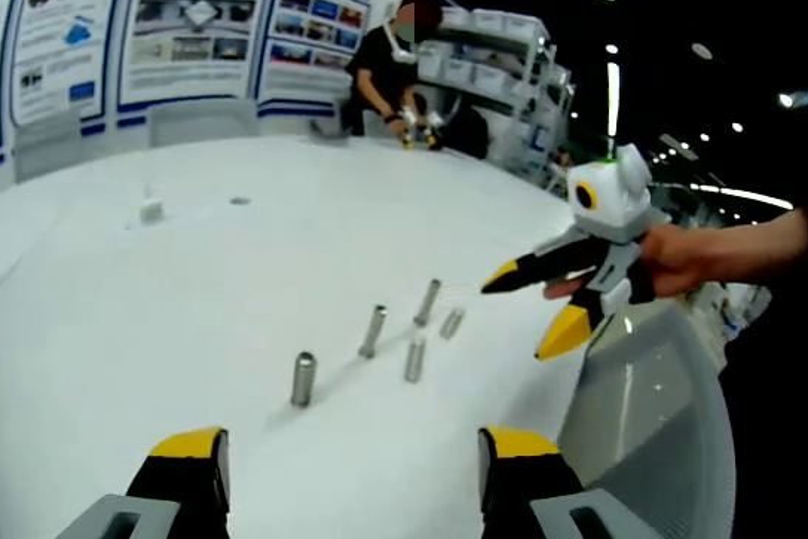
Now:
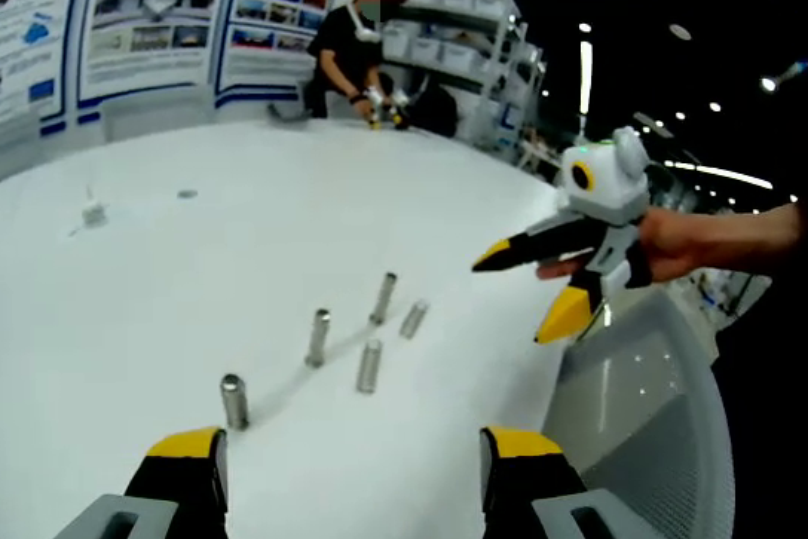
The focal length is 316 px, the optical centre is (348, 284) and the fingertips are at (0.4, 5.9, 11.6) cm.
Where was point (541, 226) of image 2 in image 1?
[548, 246]
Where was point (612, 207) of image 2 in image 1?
[615, 225]
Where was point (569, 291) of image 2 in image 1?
[569, 310]
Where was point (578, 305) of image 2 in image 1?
[578, 323]
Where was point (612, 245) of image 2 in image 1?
[614, 263]
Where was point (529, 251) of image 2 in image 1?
[536, 272]
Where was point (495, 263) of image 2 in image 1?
[503, 284]
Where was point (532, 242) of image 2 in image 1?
[539, 263]
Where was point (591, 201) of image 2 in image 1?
[595, 219]
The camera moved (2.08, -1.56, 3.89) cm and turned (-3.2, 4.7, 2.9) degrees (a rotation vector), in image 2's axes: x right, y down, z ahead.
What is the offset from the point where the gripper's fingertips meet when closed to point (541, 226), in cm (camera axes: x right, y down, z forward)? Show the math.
In image 1: (548, 246)
Lens distortion: too large to triangulate
Estimated depth ≈ 26.2 cm
Right of the camera ≈ 18.8 cm
Down from the camera ≈ -5.7 cm
From the fingertips = (right, down, depth) - fingertips = (18.8, -5.7, 26.2) - (0.4, 5.9, 11.6) = (18.4, -11.6, 14.6) cm
Would closing now pinch that exact spot? no
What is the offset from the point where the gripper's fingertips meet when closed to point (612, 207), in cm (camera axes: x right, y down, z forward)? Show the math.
In image 1: (615, 225)
Lens distortion: too large to triangulate
Estimated depth ≈ 18.0 cm
Right of the camera ≈ 21.1 cm
Down from the camera ≈ -6.2 cm
From the fingertips = (right, down, depth) - fingertips = (21.1, -6.2, 18.0) - (0.4, 5.9, 11.6) = (20.7, -12.1, 6.4) cm
Would closing now pinch that exact spot? no
